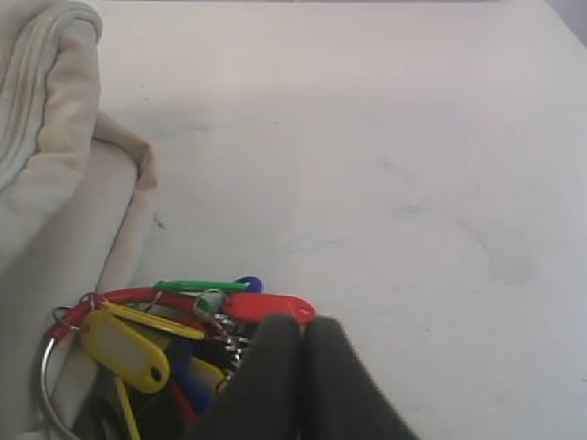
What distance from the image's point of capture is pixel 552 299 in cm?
36.1

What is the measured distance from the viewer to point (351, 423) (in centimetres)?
8.4

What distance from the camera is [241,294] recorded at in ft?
1.138

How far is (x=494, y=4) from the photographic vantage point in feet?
2.261

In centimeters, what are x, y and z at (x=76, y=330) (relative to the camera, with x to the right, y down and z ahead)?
(-9.6, 4.9, 31.1)

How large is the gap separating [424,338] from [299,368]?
25.4 cm

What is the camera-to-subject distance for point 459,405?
310 millimetres

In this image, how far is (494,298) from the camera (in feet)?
1.188

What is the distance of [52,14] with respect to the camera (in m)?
0.293

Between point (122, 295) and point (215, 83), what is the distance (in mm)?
269

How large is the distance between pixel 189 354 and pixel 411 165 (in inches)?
8.63

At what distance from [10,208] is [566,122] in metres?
0.401

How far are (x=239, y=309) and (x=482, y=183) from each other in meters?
0.194

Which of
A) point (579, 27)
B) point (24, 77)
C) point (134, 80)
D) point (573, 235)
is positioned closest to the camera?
point (24, 77)

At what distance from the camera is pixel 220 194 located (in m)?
0.435

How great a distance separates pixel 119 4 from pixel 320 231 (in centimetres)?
41.2

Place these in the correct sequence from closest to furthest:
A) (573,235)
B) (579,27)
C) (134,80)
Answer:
(573,235)
(134,80)
(579,27)

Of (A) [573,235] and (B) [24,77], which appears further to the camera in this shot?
(A) [573,235]

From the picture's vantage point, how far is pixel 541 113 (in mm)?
511

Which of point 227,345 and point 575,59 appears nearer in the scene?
point 227,345

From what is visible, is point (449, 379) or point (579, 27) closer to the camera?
point (449, 379)

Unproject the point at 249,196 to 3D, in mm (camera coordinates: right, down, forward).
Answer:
(-28, -15, 433)

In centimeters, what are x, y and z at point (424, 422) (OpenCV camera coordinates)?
(5.6, 8.7, 30.3)
